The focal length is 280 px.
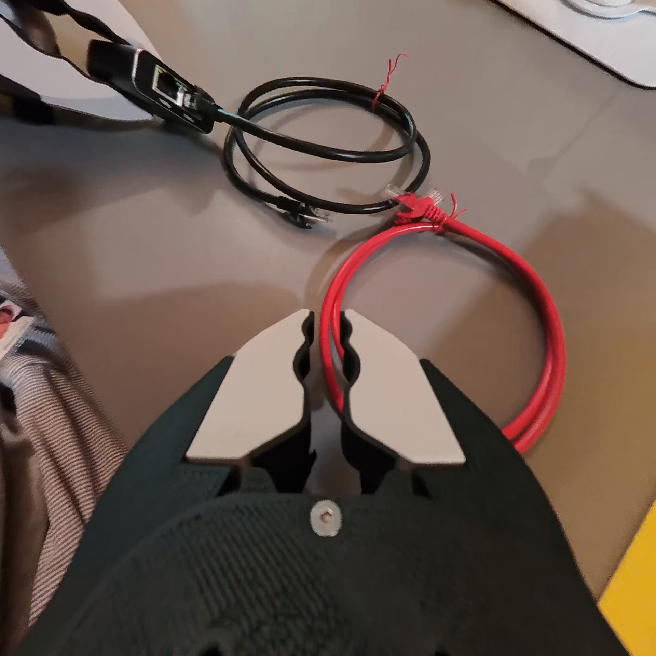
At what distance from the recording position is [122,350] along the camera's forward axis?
0.547ft

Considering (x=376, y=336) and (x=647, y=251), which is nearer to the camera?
(x=376, y=336)

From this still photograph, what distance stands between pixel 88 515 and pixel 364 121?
367 millimetres

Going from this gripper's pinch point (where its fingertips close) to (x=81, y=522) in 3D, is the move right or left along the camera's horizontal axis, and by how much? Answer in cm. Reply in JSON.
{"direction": "left", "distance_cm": 17.2}

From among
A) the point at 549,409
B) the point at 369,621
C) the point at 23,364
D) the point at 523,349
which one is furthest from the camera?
the point at 23,364

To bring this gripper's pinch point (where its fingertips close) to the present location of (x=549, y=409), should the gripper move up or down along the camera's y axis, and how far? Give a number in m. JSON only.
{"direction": "down", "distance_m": 0.052}

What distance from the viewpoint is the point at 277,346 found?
3.99 inches

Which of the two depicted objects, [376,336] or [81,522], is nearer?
[376,336]

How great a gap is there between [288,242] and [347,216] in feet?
0.156

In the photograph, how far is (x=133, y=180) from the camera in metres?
0.204

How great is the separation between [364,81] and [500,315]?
231mm

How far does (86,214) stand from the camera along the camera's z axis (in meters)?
0.194

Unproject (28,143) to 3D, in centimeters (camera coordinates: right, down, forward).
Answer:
(-22.9, -14.1, 21.1)

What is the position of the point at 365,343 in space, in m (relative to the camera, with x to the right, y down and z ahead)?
(0.014, 0.006, 0.104)

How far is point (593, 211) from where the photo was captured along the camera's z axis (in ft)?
0.676

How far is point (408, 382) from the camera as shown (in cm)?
8.7

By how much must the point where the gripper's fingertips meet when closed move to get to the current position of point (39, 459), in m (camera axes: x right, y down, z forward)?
(-0.213, 0.104, 0.058)

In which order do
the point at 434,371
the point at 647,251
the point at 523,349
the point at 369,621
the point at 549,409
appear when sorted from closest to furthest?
the point at 369,621, the point at 434,371, the point at 549,409, the point at 523,349, the point at 647,251

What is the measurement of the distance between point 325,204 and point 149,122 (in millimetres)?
171

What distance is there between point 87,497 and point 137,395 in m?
0.117

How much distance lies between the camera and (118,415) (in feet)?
0.510

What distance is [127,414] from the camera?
15.6 cm

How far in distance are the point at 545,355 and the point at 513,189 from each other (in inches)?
5.07

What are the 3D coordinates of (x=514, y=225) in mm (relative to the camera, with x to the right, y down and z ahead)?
(136, -75, 201)

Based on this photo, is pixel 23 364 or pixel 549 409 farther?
pixel 23 364

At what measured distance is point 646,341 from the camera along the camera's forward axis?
0.177m

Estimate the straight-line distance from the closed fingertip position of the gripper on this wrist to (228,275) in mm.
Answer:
81
